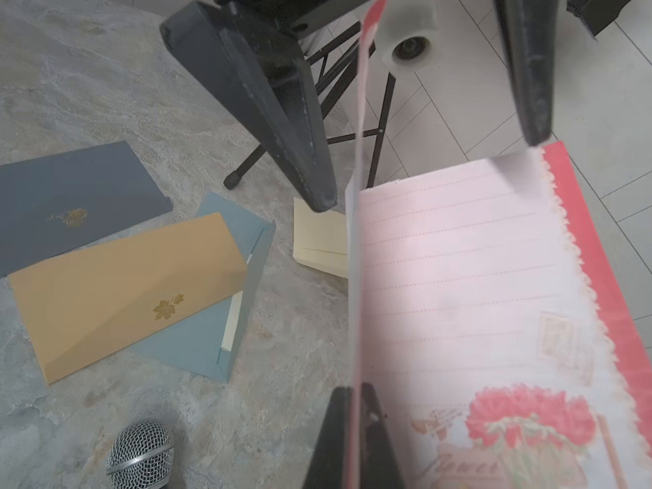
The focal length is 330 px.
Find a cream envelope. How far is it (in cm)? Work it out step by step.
Location: (101, 295)
Edges: (112, 241), (150, 333)
Apparent size = sqrt((150 - 112)^2 + (333 - 241)^2) = 100 px
Actual size ≈ 11.0 cm
Depth = focal length * actual size / apparent size = 330 * 11.0 / 100 = 36.3 cm
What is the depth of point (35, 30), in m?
0.457
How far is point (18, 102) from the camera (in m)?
0.399
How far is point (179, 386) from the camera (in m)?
0.355
